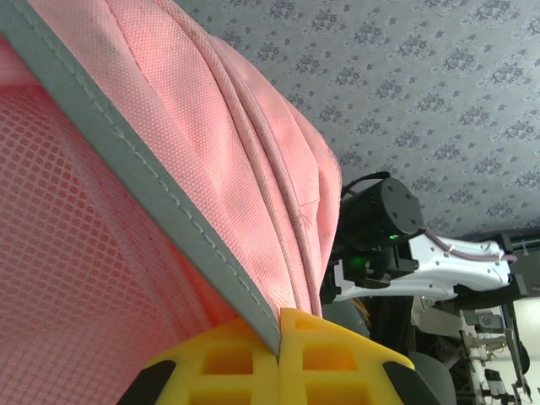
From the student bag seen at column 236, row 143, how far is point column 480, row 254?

45.4 cm

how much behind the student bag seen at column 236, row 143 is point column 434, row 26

47.0 cm

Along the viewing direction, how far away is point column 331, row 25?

63.3 cm

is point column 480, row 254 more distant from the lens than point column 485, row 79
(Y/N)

N

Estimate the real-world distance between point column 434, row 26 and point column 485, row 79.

13.9 cm

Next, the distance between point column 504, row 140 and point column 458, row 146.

8.3 cm

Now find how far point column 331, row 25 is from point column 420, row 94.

22.3 cm

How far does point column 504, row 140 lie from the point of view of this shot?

65.8 cm

